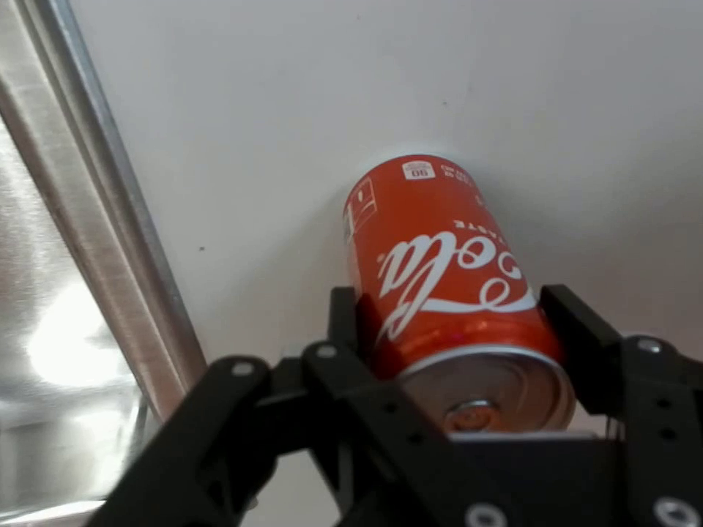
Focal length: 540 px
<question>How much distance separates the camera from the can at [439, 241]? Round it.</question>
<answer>roughly 16 centimetres</answer>
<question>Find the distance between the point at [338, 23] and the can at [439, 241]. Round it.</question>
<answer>roughly 8 centimetres</answer>
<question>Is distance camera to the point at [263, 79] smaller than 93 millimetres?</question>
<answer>nope</answer>
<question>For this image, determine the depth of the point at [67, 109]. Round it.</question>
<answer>roughly 18 centimetres</answer>
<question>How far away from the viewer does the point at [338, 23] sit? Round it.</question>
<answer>roughly 18 centimetres</answer>
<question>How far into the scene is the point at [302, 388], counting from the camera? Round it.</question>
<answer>roughly 12 centimetres</answer>
